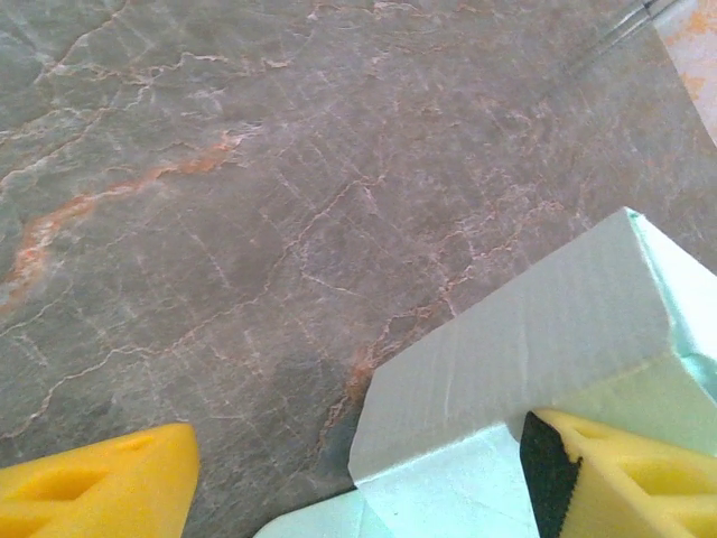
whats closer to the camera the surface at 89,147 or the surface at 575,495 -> The surface at 575,495
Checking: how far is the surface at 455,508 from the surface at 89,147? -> 15.7 centimeters
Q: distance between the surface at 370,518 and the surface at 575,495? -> 9.6 centimeters
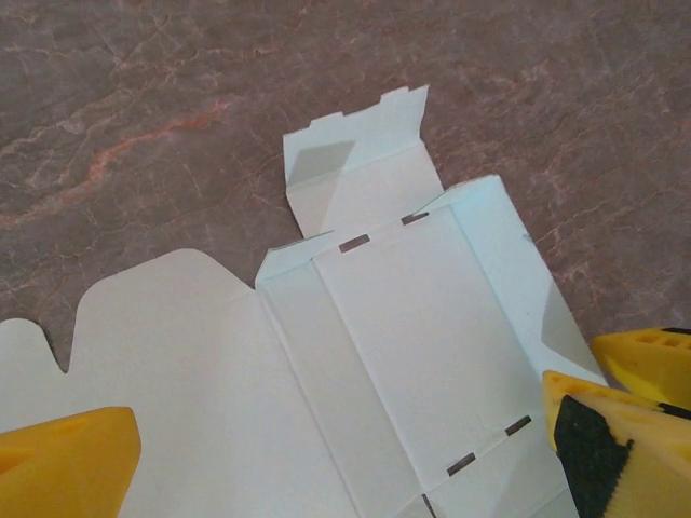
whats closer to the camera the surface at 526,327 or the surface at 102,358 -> The surface at 102,358
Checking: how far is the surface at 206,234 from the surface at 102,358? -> 8.3 centimeters
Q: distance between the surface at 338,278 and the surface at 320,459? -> 10.1 centimeters
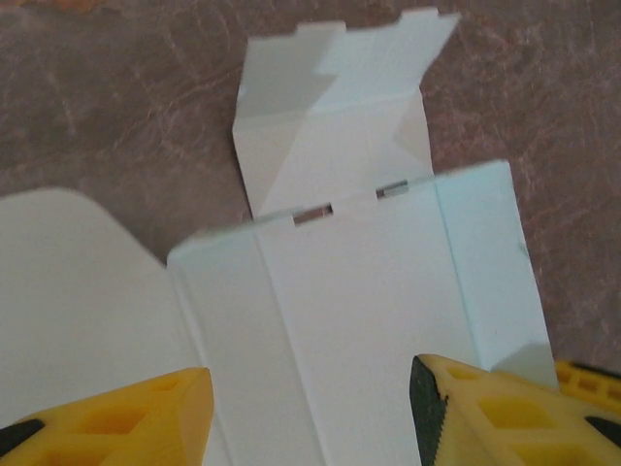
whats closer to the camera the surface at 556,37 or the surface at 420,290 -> The surface at 420,290
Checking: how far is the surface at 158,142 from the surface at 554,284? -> 25.4 centimeters
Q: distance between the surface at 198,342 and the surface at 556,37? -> 29.7 centimeters
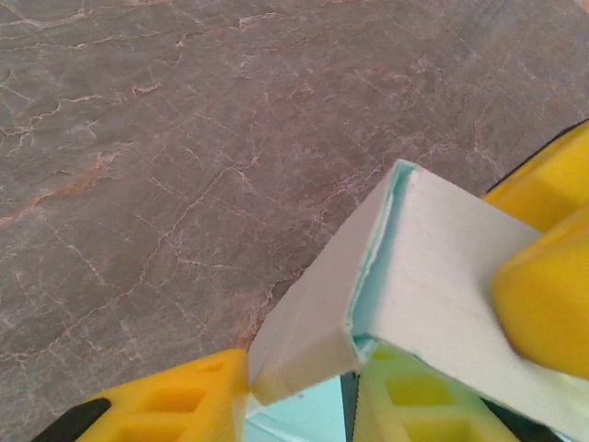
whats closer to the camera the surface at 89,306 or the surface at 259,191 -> The surface at 89,306
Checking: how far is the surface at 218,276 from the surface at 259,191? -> 4.9 centimeters
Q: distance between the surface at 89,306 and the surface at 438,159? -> 21.0 centimeters
